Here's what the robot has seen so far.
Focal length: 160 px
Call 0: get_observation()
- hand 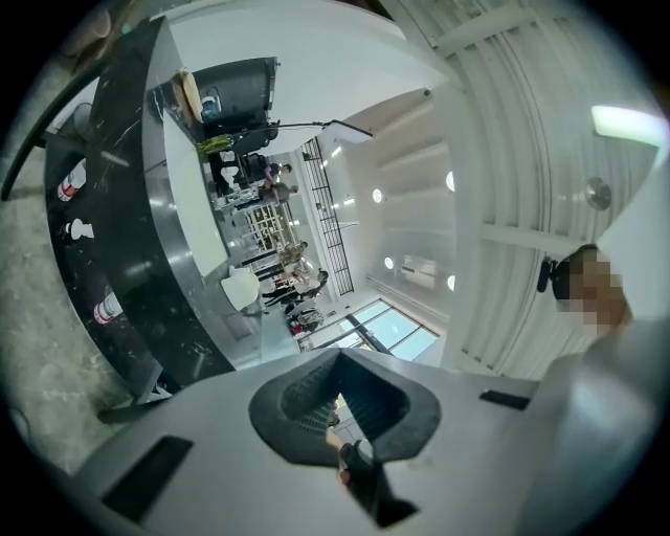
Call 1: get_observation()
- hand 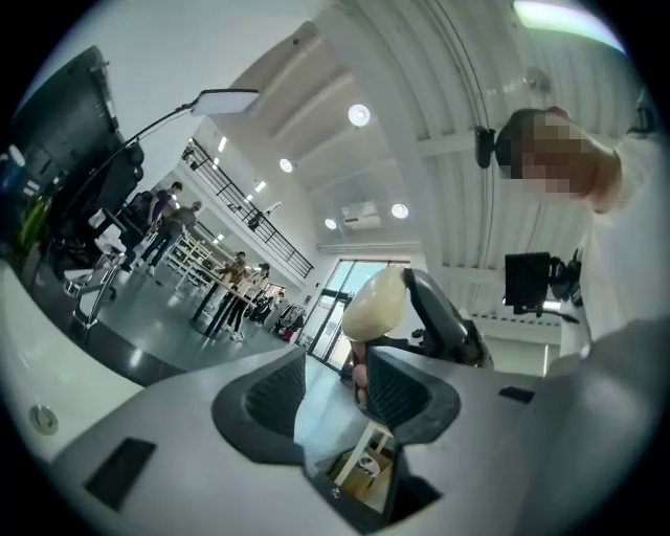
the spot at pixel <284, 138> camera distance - 15.2ft.
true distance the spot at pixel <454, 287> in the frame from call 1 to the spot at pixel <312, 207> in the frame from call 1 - 19.6ft.
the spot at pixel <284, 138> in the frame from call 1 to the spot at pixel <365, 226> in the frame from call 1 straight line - 14.8ft.
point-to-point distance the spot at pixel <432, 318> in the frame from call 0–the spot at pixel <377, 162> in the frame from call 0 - 21.3ft.
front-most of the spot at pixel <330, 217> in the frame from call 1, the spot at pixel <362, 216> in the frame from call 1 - The spot at pixel <362, 216> in the frame from call 1.
